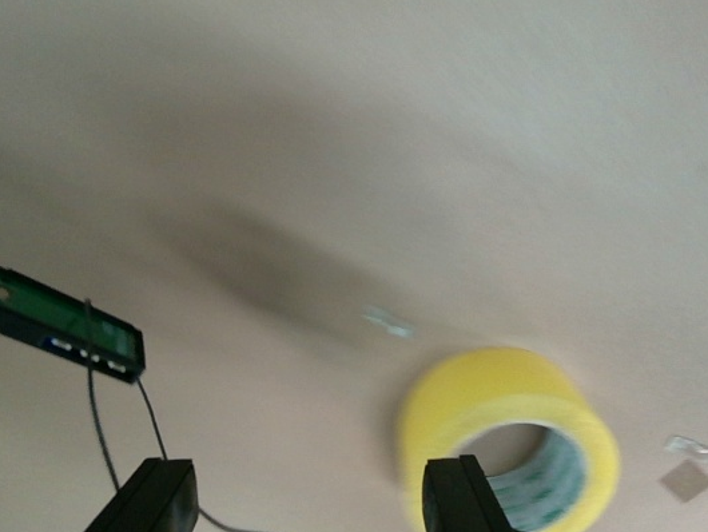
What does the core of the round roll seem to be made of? It seems to be made of cardboard with a printed lining.
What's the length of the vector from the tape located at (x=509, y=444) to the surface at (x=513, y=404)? The estimated distance from the surface at (x=513, y=404) to the tape located at (x=509, y=444) is 6.9 centimeters.
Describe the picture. A gripper's two dark fingers are over a pale surface with a roll of yellow tape, a dark device with a green panel, a thin cable and a few small clear scraps.
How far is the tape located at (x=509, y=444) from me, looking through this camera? The tape located at (x=509, y=444) lies at roughly 31.2 centimeters from the camera.
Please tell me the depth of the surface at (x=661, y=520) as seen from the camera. As far as I can tell, the surface at (x=661, y=520) is 33.9 centimeters from the camera.
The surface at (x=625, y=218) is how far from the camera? In this image, the depth of the surface at (x=625, y=218) is roughly 26.8 centimeters.
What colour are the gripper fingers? Black
